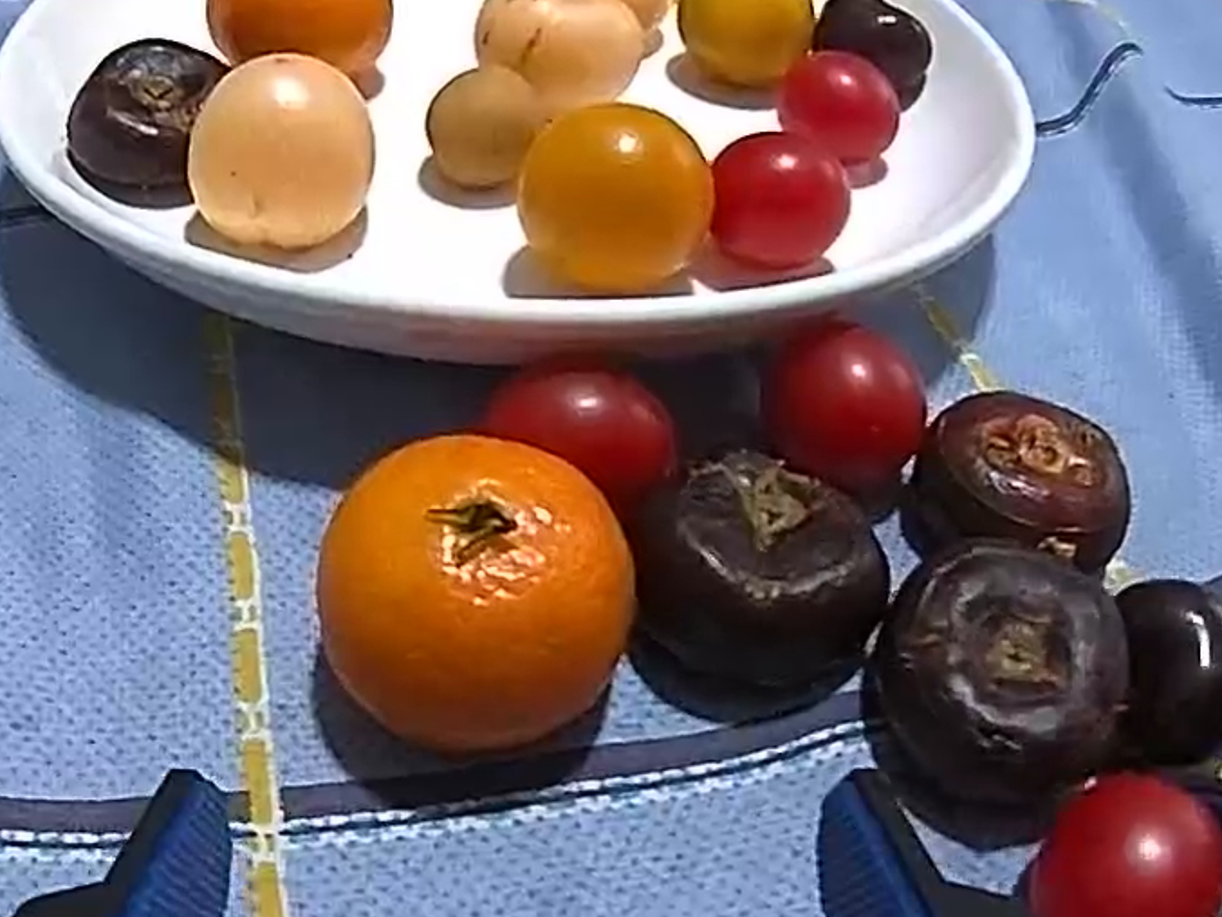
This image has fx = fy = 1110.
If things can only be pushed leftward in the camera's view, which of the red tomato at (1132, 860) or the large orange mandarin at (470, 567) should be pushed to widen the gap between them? the large orange mandarin
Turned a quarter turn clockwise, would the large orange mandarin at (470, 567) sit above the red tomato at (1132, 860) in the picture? yes
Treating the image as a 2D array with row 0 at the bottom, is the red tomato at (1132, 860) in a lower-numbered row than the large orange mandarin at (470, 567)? yes
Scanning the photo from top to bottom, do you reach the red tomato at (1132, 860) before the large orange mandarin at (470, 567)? no
